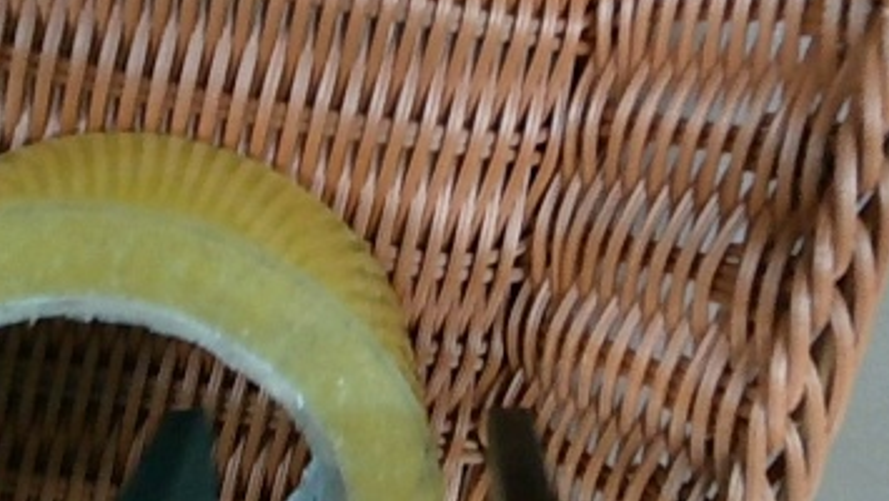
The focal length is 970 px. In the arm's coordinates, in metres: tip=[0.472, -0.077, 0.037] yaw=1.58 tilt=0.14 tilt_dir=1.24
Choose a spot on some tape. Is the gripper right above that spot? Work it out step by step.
Tape: pixel (106, 231)
Where the gripper would land: (348, 459)
Offset right in the picture: about -0.034 m
Offset up in the picture: about 0.047 m
Picture right, in the arm's axes = (cos(yaw), sin(yaw)) = (cos(1.58), sin(1.58)) = (-0.009, 1.000)
Picture up, in the arm's axes = (-sin(yaw), cos(yaw)) = (-1.000, -0.009)
Move = offset right * picture right + offset up * picture up = -0.034 * (-0.009, 1.000) + 0.047 * (-1.000, -0.009) = (-0.047, -0.034) m
Target = tip + move = (0.472, -0.077) + (-0.047, -0.034) = (0.425, -0.111) m
Length of the move = sqrt((-0.047)^2 + (-0.034)^2) = 0.058 m
Lined up (within 0.02 m)? 0.058 >= 0.02, so no
